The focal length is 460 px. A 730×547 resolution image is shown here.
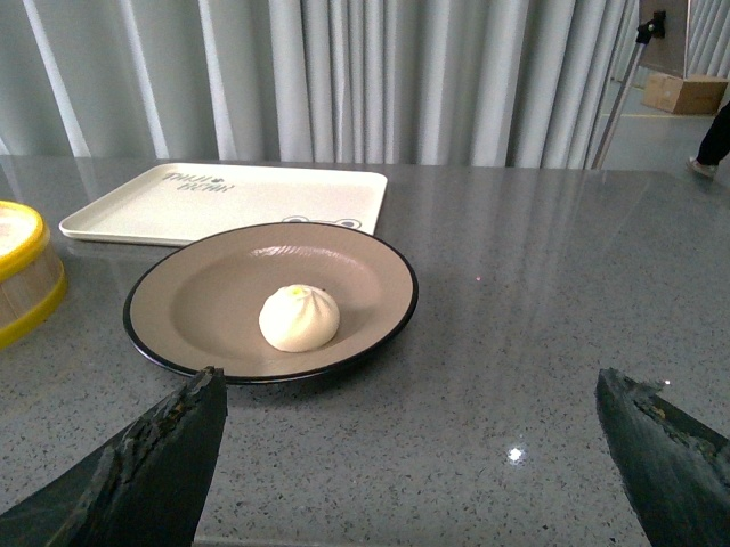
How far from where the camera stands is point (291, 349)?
1.033 feet

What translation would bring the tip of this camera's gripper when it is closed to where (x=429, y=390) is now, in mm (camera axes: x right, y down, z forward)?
(38, 57, 223)

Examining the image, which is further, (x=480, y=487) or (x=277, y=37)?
(x=277, y=37)

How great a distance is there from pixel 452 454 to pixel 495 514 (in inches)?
1.68

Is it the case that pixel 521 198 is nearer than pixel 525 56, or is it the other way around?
pixel 521 198

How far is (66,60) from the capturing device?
2.376ft

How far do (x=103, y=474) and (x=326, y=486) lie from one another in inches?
8.34

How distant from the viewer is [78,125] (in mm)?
771

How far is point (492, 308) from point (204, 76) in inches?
24.98

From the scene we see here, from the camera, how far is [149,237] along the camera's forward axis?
20.11 inches

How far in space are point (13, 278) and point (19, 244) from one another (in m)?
0.031

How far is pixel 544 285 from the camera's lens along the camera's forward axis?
1.474ft

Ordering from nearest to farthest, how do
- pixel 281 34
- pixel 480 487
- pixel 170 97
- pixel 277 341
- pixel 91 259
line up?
pixel 480 487
pixel 277 341
pixel 91 259
pixel 281 34
pixel 170 97

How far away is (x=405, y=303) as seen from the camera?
333 mm

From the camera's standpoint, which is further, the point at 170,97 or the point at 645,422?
the point at 170,97

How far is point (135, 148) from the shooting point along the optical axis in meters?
0.834

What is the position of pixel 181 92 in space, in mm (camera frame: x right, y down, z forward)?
(-310, -315, 761)

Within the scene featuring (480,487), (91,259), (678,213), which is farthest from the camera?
(678,213)

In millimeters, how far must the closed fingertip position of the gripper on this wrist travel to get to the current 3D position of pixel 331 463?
193

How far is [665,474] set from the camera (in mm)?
79

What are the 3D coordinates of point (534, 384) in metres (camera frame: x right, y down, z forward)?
(0.123, 0.077, 0.330)

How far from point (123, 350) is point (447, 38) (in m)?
0.619

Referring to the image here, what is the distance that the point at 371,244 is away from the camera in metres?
0.413

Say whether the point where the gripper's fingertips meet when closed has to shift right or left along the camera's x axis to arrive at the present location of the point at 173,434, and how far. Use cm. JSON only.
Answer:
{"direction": "left", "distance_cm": 4.0}

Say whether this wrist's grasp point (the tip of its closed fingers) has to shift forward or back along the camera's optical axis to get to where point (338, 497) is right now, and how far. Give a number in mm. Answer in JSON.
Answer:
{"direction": "forward", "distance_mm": 151}

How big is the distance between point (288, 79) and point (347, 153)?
152 mm

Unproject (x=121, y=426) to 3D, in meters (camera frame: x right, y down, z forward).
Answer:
(-0.159, 0.096, 0.293)
